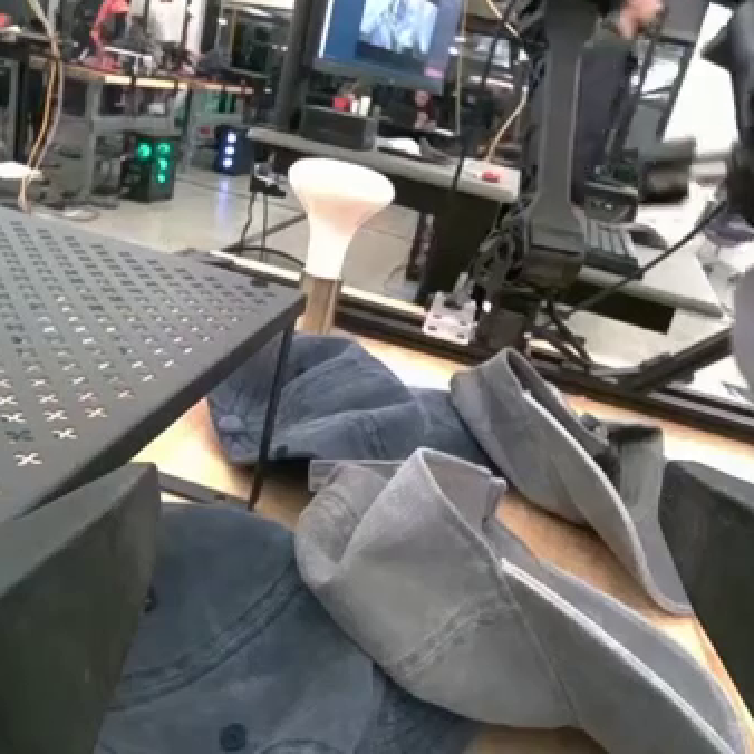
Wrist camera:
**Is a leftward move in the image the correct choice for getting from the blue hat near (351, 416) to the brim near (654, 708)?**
no

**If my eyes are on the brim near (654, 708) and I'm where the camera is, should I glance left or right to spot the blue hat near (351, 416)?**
left

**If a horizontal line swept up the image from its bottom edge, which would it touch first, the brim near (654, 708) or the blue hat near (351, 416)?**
the brim

